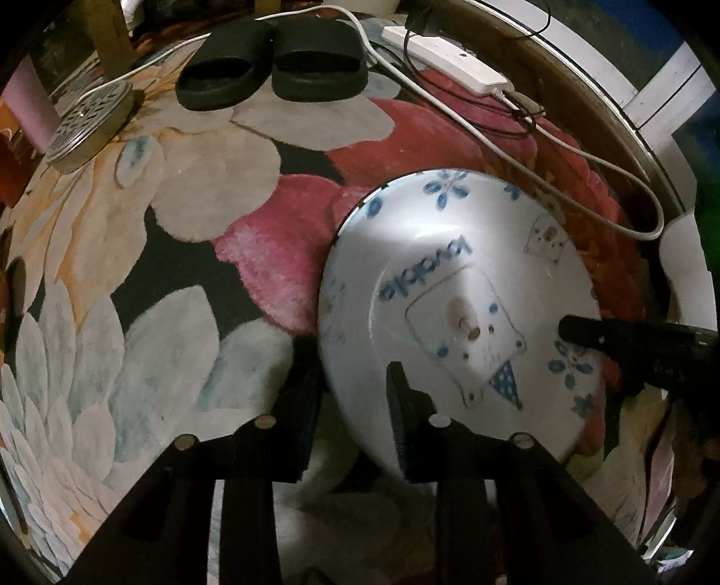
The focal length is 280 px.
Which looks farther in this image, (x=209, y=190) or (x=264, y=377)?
(x=209, y=190)

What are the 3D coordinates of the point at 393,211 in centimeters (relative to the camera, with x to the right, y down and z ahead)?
(1.8, -4.6, 14.0)

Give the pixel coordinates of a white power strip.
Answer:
(446,63)

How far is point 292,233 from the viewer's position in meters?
0.170

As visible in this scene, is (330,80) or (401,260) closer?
(401,260)

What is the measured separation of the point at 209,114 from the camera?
191 millimetres

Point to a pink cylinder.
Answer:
[27,104]

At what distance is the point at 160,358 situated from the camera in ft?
0.446

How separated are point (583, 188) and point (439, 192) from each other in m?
0.287

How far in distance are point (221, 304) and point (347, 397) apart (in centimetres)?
9.6

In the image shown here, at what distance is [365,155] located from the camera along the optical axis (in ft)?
0.647

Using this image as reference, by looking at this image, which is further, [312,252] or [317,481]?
[312,252]

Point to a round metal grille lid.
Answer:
(86, 122)

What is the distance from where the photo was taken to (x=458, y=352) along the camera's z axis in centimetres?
14.8

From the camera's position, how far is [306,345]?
0.505 feet

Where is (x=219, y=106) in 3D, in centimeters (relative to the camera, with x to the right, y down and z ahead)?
(-13.2, -18.4, 19.1)

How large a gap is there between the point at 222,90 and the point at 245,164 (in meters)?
0.098

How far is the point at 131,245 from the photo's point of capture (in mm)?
149

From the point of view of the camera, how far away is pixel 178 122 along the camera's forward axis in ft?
0.604

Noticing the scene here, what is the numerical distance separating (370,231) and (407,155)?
116 millimetres
